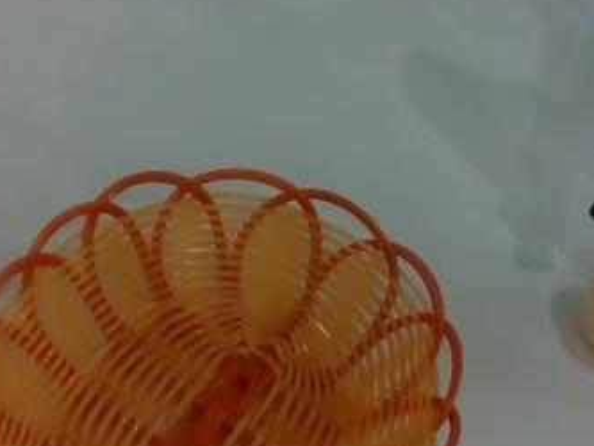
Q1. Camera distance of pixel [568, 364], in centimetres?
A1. around 42.4 cm

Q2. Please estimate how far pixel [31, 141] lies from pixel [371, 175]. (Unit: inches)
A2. around 5.6 in

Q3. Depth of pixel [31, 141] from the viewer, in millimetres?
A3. around 405 mm

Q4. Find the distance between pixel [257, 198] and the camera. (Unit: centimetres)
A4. around 37.0 cm

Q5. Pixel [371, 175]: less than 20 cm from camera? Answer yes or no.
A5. no

